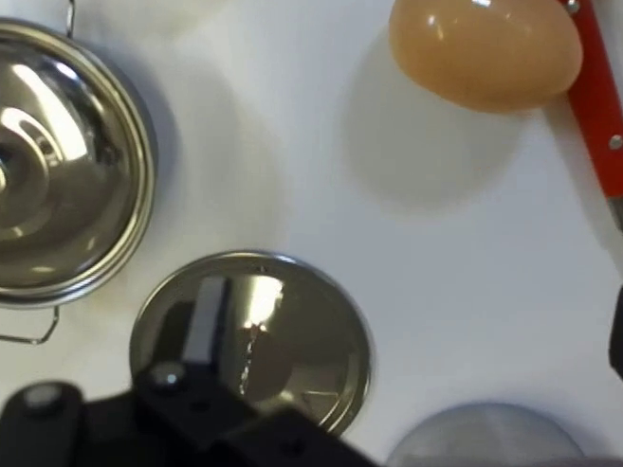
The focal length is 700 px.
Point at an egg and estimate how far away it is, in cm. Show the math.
Location: (485, 39)
Edge pixels: (395, 0), (576, 77)
Size in pixels = sqrt((576 - 395)**2 + (77 - 0)**2) = 197 px
Actual size ~ 6.0 cm
Depth = focal length * actual size / size in pixels = 700 * 6.0 / 197 = 21.3 cm
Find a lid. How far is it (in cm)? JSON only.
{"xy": [9, 154], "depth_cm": 22.1}
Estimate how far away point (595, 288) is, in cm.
26.9
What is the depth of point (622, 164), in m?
0.24
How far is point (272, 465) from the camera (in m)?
0.09
